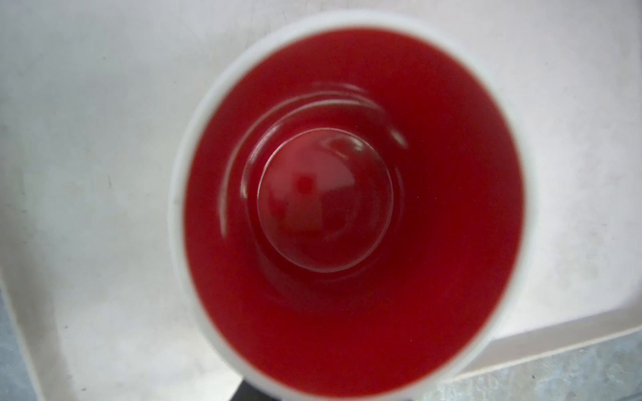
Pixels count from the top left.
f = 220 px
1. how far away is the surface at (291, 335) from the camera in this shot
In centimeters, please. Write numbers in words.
Eight centimetres
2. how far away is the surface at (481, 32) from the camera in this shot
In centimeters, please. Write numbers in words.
Thirteen centimetres
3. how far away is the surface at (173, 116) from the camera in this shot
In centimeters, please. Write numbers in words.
Twelve centimetres
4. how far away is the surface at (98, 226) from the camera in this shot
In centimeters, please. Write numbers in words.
Twelve centimetres
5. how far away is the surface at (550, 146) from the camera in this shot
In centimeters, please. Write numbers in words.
Fourteen centimetres
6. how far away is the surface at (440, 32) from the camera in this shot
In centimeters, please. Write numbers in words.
Thirteen centimetres
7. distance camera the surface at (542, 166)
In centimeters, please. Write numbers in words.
Fourteen centimetres
